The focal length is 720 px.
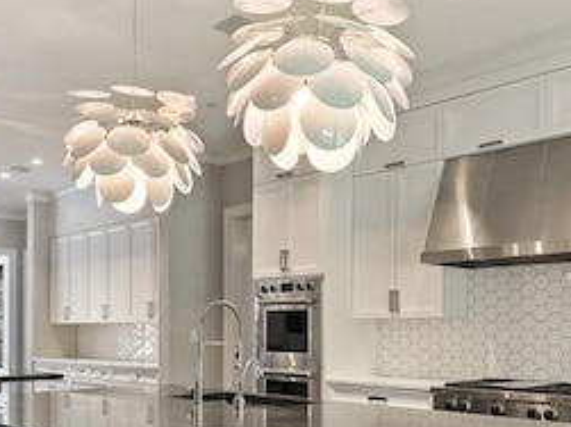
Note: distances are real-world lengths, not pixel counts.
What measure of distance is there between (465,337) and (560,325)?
69 cm

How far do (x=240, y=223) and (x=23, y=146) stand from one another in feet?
6.94

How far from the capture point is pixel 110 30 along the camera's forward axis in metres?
4.29

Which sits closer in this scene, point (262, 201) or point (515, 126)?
point (515, 126)

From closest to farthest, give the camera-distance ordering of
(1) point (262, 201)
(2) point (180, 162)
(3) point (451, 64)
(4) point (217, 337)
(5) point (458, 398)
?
(2) point (180, 162), (5) point (458, 398), (3) point (451, 64), (1) point (262, 201), (4) point (217, 337)

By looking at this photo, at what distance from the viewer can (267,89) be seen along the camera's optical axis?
225 centimetres

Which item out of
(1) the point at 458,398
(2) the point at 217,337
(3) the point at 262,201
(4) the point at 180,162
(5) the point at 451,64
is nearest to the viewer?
(4) the point at 180,162

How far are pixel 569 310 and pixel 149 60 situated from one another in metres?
3.04

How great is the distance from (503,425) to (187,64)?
10.7ft

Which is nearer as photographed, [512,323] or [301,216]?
[512,323]

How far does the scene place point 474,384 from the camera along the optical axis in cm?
417

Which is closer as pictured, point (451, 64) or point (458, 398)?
point (458, 398)

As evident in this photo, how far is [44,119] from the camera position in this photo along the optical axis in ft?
19.7

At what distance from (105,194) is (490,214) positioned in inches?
88.7

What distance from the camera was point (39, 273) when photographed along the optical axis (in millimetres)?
9089

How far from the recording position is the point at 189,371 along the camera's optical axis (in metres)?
7.13

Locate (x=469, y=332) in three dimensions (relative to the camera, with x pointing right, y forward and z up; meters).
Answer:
(1.26, 4.84, -0.82)

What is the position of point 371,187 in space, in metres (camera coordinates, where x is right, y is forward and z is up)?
(0.62, 5.24, 0.17)

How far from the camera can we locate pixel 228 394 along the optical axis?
3703 millimetres

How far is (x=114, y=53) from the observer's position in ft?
15.2

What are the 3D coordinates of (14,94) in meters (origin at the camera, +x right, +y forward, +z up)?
(-1.93, 5.38, 0.82)

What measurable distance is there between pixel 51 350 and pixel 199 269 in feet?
9.59

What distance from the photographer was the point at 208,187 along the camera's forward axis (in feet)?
24.4
